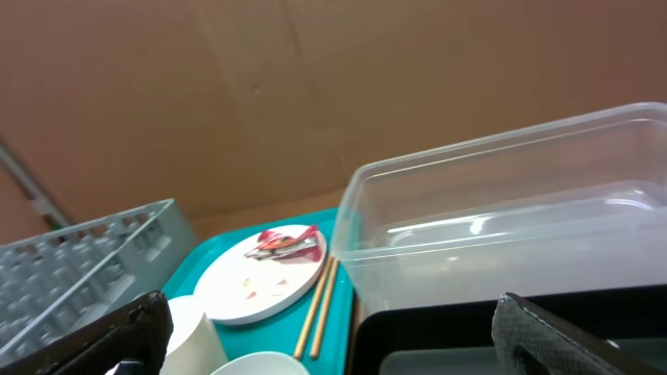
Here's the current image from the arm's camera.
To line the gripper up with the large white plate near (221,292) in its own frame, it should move 0.15 meters to the left and 0.25 meters down.
